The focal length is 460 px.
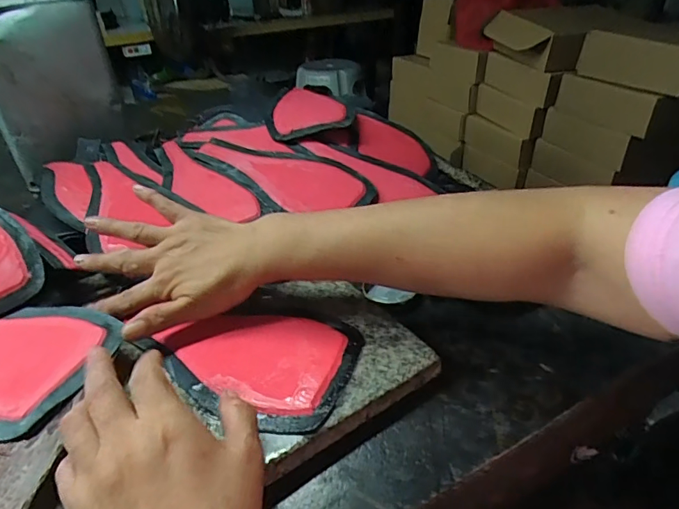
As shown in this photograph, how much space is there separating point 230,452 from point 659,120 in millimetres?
858

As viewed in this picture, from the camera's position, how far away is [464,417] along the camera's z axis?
313 mm

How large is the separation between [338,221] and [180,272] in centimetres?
12.9

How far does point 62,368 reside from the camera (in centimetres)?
30.5

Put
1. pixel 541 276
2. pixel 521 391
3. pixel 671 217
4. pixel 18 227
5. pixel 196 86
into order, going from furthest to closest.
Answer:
pixel 196 86
pixel 18 227
pixel 521 391
pixel 541 276
pixel 671 217

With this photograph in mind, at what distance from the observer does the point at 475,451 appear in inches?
11.50

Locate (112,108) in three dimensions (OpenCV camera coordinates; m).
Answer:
(-0.320, -0.207, 0.653)

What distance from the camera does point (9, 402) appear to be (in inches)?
11.11

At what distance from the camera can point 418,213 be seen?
320 mm

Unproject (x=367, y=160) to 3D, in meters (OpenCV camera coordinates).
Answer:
(0.034, -0.116, 0.571)

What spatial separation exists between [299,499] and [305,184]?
13.50 inches

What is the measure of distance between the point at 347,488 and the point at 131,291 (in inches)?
8.92

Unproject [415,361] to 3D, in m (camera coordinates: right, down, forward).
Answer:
(0.054, 0.077, 0.331)

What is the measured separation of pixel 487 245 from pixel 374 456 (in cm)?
15.1

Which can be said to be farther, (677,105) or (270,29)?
(270,29)

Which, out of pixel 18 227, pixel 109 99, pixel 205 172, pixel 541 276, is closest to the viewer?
pixel 541 276

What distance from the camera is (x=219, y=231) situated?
0.372m

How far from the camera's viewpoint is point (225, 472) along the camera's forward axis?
0.759ft

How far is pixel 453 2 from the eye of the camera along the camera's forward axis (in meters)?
1.217

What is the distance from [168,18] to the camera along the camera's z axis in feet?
6.016

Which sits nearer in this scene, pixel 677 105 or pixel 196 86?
pixel 677 105

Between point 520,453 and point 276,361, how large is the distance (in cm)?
17.3

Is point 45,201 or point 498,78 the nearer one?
point 45,201
